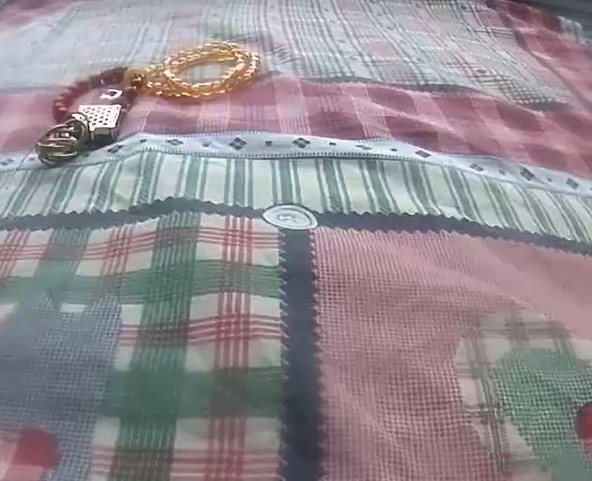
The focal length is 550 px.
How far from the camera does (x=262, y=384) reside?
171 mm

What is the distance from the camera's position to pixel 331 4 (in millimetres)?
561

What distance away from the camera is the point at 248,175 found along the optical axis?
27.2cm

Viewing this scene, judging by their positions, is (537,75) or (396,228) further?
(537,75)

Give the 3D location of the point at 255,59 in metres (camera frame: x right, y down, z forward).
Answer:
(-0.024, -0.133, 0.389)

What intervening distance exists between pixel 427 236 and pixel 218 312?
10.3 centimetres

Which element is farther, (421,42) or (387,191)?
(421,42)

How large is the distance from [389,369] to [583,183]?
21.0 cm

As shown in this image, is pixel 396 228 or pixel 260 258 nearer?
pixel 260 258

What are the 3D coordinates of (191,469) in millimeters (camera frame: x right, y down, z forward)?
(-29, 66, 147)

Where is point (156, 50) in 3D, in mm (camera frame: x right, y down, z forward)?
(-103, -157, 419)

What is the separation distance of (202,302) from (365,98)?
0.214 metres

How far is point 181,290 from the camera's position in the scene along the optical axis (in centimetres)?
20.2

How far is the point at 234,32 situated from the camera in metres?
0.452

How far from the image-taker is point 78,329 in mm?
185

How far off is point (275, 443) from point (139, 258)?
0.099 metres

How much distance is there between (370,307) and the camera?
0.666ft

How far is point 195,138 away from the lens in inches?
11.69

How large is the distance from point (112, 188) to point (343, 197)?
0.362 ft

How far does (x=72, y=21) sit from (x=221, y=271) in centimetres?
41.8

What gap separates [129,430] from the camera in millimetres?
156

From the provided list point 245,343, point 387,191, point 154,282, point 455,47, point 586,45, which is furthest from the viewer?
point 586,45

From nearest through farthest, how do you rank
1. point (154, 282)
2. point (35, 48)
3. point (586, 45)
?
1. point (154, 282)
2. point (35, 48)
3. point (586, 45)
